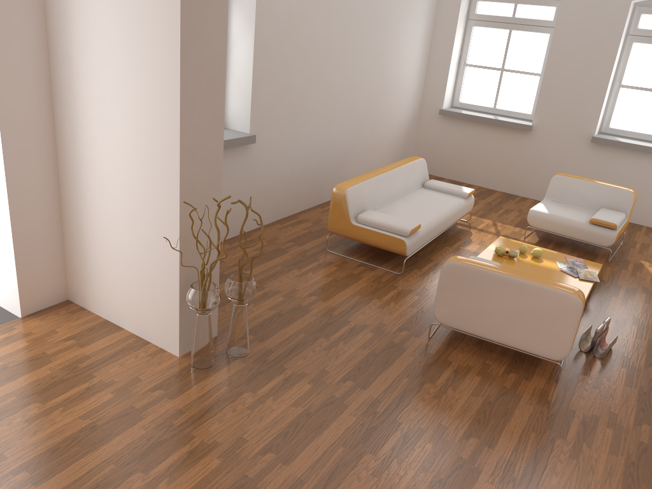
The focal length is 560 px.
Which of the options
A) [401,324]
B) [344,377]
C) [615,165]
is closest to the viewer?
[344,377]

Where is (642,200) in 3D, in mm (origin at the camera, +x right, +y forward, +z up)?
(4051, 7236, 559)

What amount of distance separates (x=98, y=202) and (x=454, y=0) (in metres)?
6.17

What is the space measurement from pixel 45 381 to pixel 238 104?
3.03 meters

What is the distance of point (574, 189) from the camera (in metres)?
6.47

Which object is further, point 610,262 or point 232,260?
point 610,262

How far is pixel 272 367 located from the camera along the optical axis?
3.57 m

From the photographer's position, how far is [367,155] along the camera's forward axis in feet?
24.4

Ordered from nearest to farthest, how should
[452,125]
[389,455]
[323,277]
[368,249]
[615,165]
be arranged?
[389,455]
[323,277]
[368,249]
[615,165]
[452,125]

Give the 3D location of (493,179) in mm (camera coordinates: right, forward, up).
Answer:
(2433, 8189, 937)

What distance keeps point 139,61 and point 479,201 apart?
216 inches

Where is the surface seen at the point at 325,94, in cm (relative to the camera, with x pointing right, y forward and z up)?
(0, 620, 165)

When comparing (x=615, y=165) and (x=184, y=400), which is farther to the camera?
(x=615, y=165)

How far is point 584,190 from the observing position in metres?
6.42

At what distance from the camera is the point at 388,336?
4059 millimetres

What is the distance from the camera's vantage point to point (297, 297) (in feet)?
14.7

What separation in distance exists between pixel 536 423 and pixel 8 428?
287 cm

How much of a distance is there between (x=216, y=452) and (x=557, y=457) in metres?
1.82

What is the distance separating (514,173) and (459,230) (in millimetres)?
2186

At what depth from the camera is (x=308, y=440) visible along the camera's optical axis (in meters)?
2.98

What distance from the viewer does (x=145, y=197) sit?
3329 millimetres

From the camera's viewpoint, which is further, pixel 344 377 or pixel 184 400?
pixel 344 377

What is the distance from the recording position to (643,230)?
7.11 meters
